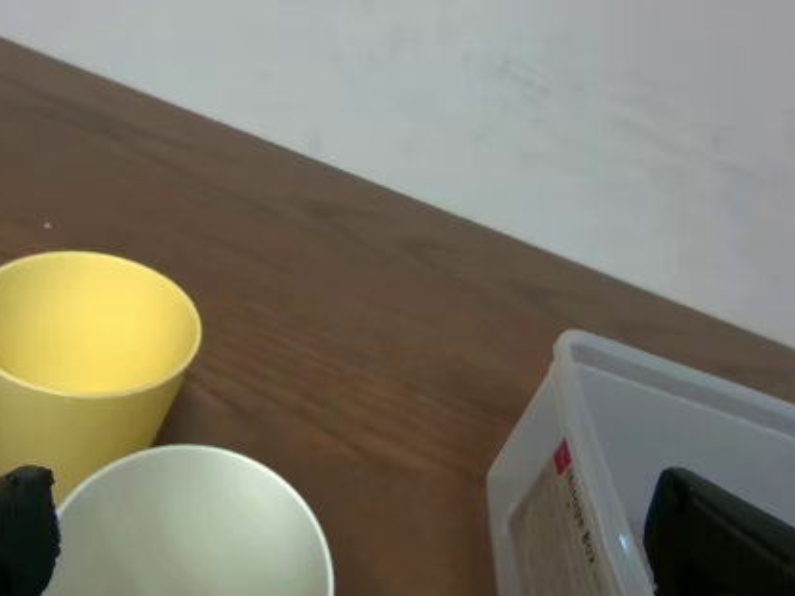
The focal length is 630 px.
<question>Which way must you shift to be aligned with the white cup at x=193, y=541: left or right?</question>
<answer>left</answer>
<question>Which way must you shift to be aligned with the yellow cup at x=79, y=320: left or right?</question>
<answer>left</answer>
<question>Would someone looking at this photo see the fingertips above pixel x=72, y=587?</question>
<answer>yes</answer>
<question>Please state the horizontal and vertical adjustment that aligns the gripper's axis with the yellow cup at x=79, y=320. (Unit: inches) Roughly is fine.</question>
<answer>left: 4 inches; down: 2 inches</answer>
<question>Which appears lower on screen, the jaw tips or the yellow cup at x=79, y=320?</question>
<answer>the jaw tips</answer>
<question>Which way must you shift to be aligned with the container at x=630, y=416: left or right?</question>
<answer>right</answer>
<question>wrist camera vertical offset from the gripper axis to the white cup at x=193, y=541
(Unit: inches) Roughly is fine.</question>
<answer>down: 4 inches</answer>
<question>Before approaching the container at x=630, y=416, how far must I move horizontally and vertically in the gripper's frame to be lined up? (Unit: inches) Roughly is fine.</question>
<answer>right: 6 inches; down: 5 inches</answer>
